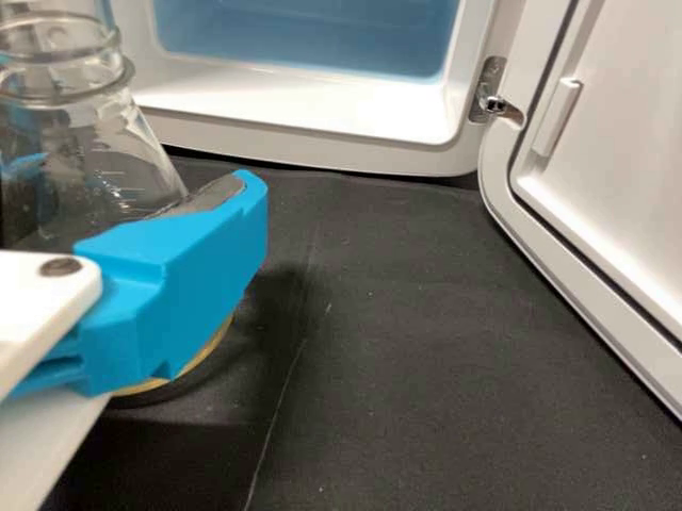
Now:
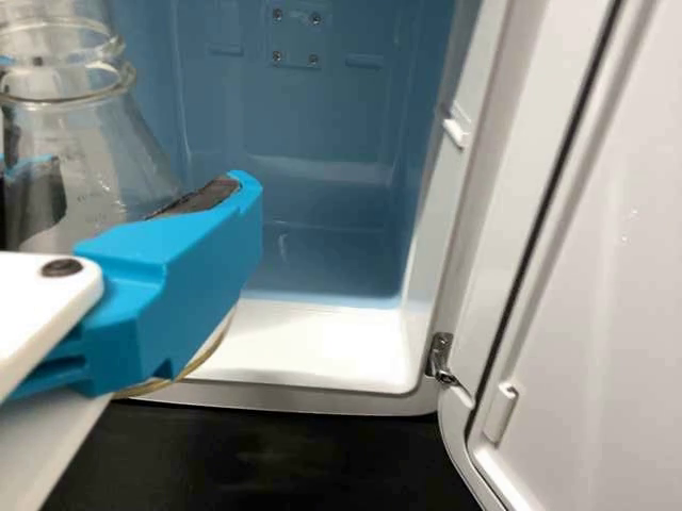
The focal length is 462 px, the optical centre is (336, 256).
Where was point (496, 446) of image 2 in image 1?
[545, 166]
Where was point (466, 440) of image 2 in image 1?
[509, 171]
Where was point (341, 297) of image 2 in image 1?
[375, 72]
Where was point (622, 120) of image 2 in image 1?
out of view
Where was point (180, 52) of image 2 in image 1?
out of view
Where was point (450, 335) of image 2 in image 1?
[503, 60]
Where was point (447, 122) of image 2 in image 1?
out of view
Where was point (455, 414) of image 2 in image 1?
[500, 147]
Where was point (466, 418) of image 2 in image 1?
[512, 145]
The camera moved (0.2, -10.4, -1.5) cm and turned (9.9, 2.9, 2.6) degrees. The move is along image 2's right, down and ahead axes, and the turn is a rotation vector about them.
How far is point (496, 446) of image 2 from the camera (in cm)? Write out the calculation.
In image 1: (545, 166)
Lens distortion: small
With the camera's turn undone = (545, 166) rotated by (-9.9, -2.9, -2.6) degrees = (511, 239)
Parallax in y = 239 − 446 = -207 px
Pixels from centre = 239 − 256 = -17 px
Depth = (focal length × move down − pixels from centre × move ahead) ÷ parallax = (462 × (-10.4) − (-17) × (-1.5)) ÷ (-207) = (-4804.8 − 25.5) ÷ (-207) = -4830.3 ÷ (-207) = 23.3 cm
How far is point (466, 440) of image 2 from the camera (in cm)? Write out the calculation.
In image 1: (509, 171)
Lens distortion: small
With the camera's turn undone = (509, 171) rotated by (-9.9, -2.9, -2.6) degrees = (478, 246)
Parallax in y = 246 − 440 = -194 px
Pixels from centre = 246 − 256 = -10 px
Depth = (focal length × move down − pixels from centre × move ahead) ÷ parallax = (462 × (-10.4) − (-10) × (-1.5)) ÷ (-194) = (-4804.8 − 15) ÷ (-194) = -4819.8 ÷ (-194) = 24.8 cm
